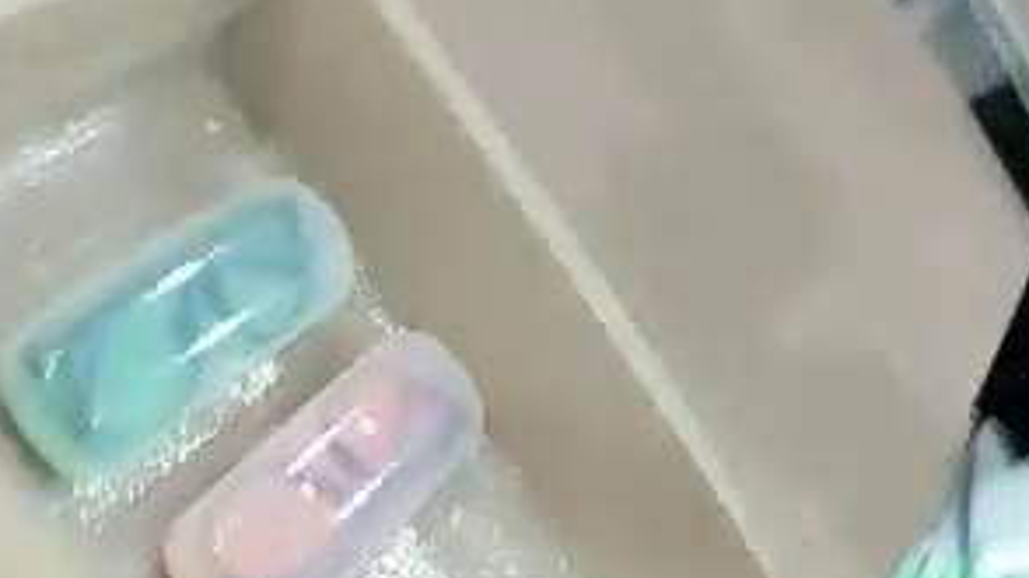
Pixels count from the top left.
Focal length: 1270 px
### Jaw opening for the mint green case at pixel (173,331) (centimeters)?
6.4 centimeters.

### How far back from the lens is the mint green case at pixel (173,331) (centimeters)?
45.8 centimeters.

